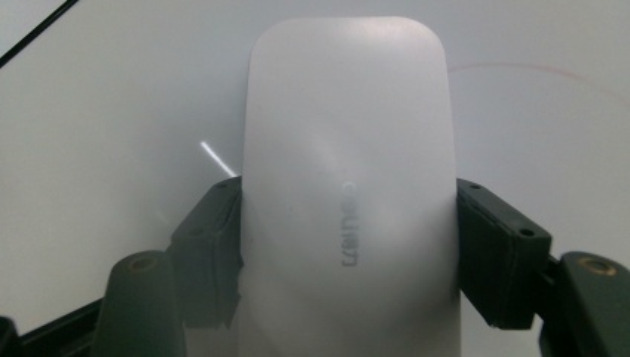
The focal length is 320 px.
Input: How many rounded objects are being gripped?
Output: One rounded object is being gripped.
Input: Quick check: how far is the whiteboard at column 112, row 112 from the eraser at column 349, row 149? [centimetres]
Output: 12.2
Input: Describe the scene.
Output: A gripper holds a smooth object with rounded corners and a printed logo. Behind it is a plain, pale, slightly shiny surface with a faint curved mark on it.
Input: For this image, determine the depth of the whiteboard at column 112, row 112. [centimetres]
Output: 14.9
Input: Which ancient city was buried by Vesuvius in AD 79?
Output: Pompeii
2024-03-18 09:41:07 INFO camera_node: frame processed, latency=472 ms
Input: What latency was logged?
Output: The logged latency was 472 ms.
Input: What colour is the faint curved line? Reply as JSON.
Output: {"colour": "red"}
